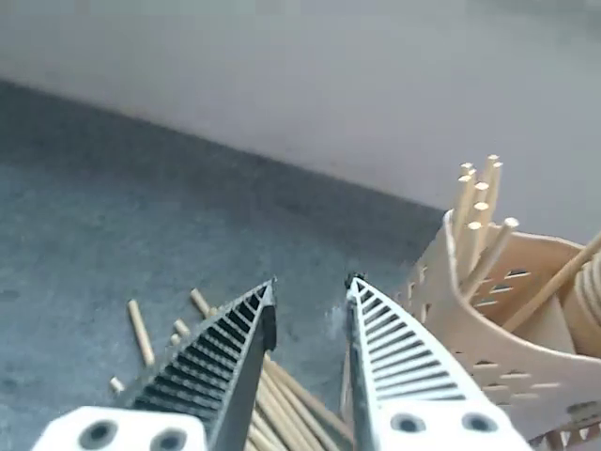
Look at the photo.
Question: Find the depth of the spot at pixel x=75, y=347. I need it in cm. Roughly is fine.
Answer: About 28 centimetres.

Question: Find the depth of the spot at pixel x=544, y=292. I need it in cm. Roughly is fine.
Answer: About 23 centimetres.

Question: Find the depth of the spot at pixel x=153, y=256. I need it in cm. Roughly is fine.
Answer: About 35 centimetres.

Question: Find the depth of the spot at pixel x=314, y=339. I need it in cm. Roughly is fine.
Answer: About 34 centimetres.

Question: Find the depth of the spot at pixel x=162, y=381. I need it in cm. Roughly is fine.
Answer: About 9 centimetres.

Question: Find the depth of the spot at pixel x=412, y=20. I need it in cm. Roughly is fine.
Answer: About 36 centimetres.

